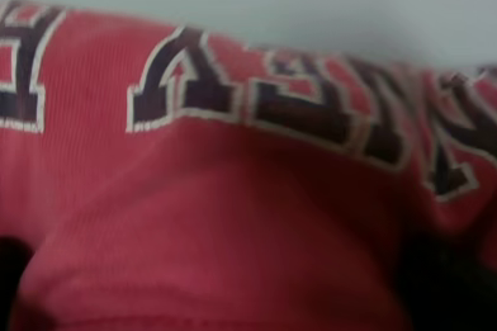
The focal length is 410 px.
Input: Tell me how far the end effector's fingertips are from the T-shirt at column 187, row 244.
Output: 28 mm
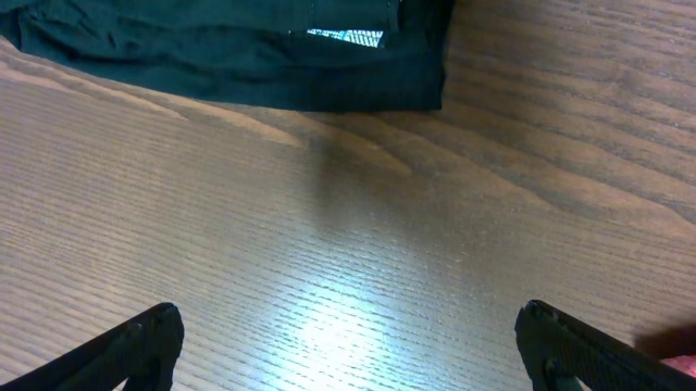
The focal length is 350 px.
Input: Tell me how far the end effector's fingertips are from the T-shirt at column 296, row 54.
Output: 144 mm
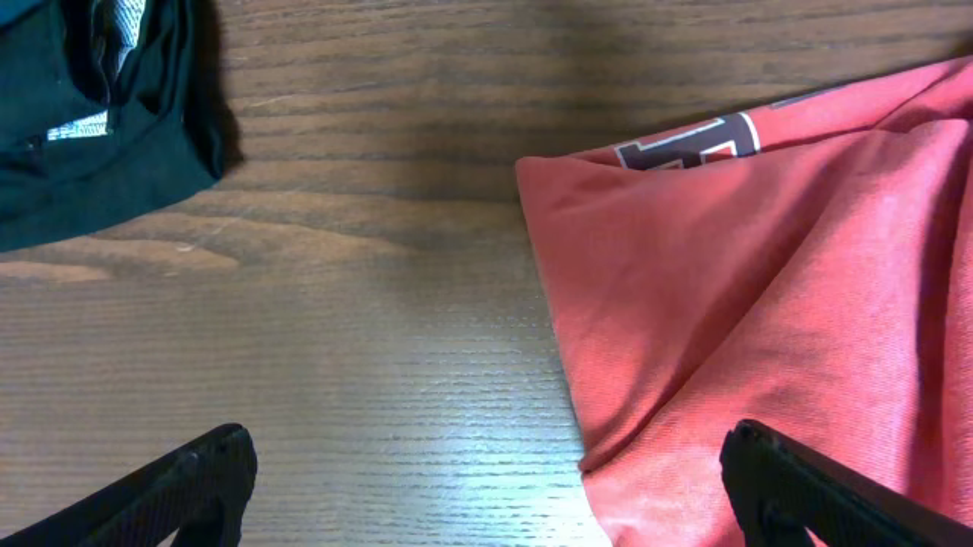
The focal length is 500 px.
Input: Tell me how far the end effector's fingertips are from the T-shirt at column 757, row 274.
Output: 140 mm
